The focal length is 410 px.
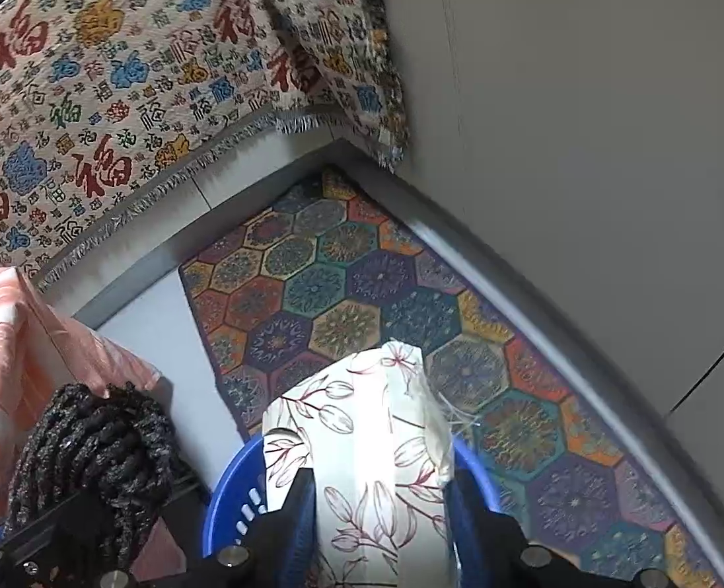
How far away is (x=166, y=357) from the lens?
76.9 cm

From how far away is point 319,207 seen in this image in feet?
2.991

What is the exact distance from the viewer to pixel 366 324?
683 millimetres

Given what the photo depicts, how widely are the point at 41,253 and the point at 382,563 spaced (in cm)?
92.0

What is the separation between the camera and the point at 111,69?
0.554 metres

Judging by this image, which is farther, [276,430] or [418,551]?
[276,430]

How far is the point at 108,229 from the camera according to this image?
745 mm

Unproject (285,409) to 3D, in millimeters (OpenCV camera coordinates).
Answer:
(-27, 40, 137)

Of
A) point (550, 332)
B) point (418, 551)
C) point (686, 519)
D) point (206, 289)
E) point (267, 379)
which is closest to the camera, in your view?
point (418, 551)

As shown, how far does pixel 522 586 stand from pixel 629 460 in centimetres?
52.8

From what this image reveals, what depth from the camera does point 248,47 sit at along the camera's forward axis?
67.2 cm

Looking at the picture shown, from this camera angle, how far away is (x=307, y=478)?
4.14 inches

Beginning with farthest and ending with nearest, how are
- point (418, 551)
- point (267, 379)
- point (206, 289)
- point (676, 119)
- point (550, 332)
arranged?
point (206, 289), point (267, 379), point (550, 332), point (676, 119), point (418, 551)

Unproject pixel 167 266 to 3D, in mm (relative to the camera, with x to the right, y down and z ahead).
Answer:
(-466, -81, 901)

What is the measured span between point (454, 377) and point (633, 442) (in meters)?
0.286

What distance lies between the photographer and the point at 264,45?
0.626 meters

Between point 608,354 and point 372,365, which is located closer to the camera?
point 372,365

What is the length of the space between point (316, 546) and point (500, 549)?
54mm

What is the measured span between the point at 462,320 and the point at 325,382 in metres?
0.533

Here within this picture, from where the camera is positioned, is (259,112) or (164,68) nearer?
(164,68)

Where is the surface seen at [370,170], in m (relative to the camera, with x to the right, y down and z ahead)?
(0.016, -0.283, 0.895)

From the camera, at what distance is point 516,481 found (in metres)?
0.467

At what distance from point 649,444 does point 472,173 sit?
0.444 meters
